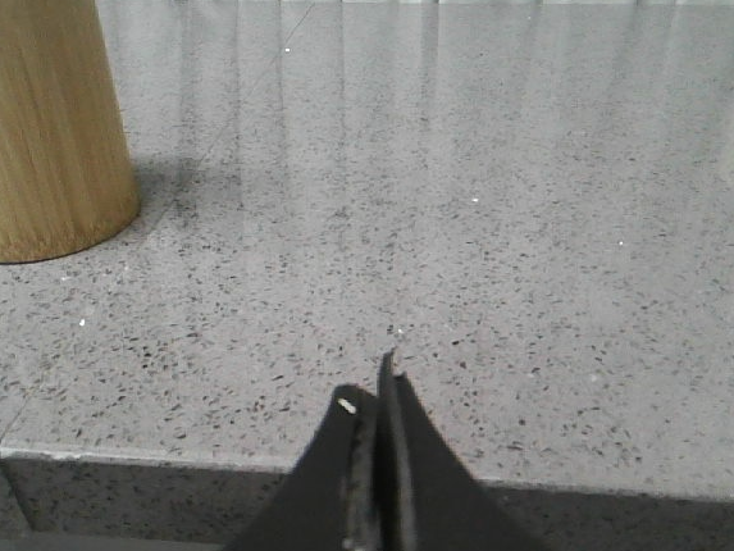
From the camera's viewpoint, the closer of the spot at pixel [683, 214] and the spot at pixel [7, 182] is the spot at pixel [7, 182].
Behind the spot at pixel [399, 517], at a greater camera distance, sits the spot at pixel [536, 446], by 0.11 m.
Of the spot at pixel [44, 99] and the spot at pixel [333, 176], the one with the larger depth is the spot at pixel [333, 176].
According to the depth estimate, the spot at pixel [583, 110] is 0.41 m from the camera.
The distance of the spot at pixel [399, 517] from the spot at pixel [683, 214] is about 0.27 m.
